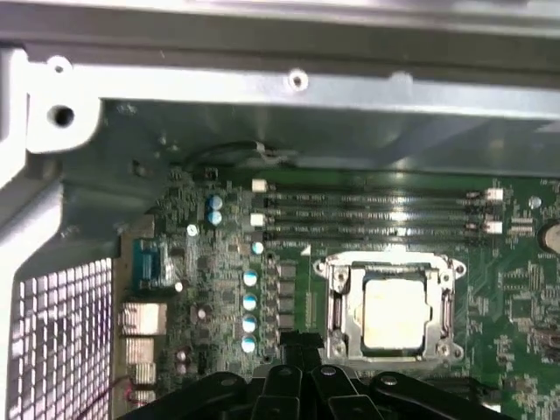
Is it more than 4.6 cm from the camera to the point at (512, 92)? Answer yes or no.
Yes
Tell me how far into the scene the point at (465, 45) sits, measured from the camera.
It's about 7.7 cm away.
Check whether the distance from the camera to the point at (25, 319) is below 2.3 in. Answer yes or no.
No
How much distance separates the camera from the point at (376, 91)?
About 7.7 cm from the camera.
